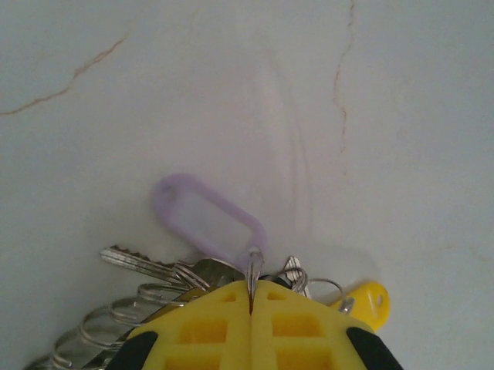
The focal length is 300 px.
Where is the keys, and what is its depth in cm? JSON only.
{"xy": [143, 262], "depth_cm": 11.5}
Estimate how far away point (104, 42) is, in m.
0.120
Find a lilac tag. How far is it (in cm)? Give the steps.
Location: (202, 217)
Opposite edges: (156, 185), (248, 248)
Size in the image = √((248 − 156)² + (248 − 185)²) = 112 px
Physical size ≈ 4.7 cm
Depth = focal length × physical size ÷ size in the image = 300 × 4.7 ÷ 112 = 12.6 cm
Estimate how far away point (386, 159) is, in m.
0.163
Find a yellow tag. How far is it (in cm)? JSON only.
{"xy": [370, 300], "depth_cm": 14.5}
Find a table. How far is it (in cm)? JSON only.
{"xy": [232, 93], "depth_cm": 13.6}
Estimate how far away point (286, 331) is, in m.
0.074
